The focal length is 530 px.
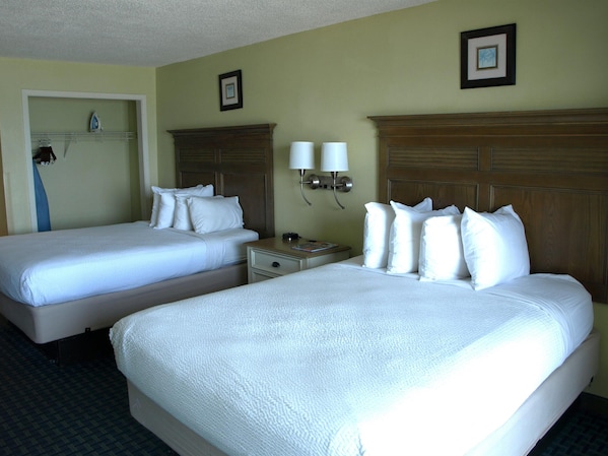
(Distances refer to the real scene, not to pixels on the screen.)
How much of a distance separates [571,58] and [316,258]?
1843mm

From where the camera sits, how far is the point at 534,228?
2.76 m

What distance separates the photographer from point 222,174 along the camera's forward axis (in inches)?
188

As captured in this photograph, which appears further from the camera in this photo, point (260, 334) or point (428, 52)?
point (428, 52)

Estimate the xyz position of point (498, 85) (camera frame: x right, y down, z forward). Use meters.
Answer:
(1.05, -0.76, 2.86)

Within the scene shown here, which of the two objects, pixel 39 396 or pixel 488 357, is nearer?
pixel 488 357

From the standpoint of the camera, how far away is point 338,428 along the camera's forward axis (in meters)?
1.37

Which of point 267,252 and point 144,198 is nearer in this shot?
point 267,252

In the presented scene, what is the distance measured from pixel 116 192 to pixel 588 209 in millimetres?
5135

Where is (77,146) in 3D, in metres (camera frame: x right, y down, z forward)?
(-2.51, -0.90, 5.95)

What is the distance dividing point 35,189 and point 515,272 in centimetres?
480

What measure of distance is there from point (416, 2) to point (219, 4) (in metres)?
1.15

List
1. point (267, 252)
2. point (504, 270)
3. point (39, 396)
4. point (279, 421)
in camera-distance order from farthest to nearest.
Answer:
point (267, 252) > point (39, 396) > point (504, 270) > point (279, 421)

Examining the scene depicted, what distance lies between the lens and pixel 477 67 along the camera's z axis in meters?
2.94

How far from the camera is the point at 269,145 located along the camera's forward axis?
4.25 meters

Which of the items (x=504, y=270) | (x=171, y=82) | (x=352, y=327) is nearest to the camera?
(x=352, y=327)

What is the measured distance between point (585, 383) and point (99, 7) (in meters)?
3.31

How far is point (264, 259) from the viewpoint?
12.5 ft

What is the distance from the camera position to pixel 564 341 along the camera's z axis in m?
2.17

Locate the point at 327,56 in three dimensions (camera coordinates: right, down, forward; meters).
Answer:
(0.16, -1.21, 3.75)

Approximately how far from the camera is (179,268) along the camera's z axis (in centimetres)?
386

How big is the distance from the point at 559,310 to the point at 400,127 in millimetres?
1498

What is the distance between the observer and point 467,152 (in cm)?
298
